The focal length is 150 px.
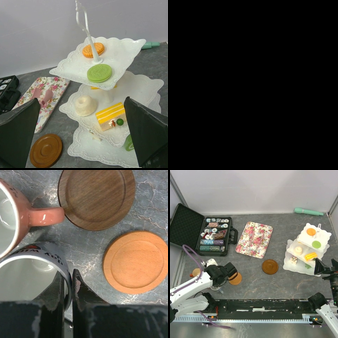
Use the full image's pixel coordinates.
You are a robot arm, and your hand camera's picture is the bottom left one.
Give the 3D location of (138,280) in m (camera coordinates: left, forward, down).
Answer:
(-0.074, 0.216, 0.037)

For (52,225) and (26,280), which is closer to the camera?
(26,280)

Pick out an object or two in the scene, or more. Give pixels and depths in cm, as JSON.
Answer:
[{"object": "orange saucer", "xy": [137, 261], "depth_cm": 20.8}, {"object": "dark brown saucer", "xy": [96, 196], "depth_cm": 17.9}]

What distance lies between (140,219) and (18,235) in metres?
0.15

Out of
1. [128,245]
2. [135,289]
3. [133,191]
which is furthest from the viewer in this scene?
[135,289]

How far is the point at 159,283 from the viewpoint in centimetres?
21.8

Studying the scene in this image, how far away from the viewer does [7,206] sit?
0.584 feet

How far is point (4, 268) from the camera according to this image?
0.394ft

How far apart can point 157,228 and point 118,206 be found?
6.2 cm

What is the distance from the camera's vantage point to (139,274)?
0.700 feet

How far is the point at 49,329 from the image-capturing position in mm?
45

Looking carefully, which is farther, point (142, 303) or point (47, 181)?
point (142, 303)

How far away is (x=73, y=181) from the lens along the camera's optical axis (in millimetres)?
172

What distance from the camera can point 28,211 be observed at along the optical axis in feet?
0.39

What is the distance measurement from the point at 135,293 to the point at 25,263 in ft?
0.51

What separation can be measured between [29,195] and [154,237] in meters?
0.16

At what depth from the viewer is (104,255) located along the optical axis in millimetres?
206

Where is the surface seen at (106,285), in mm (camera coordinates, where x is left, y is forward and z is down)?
(-32, 222, 46)
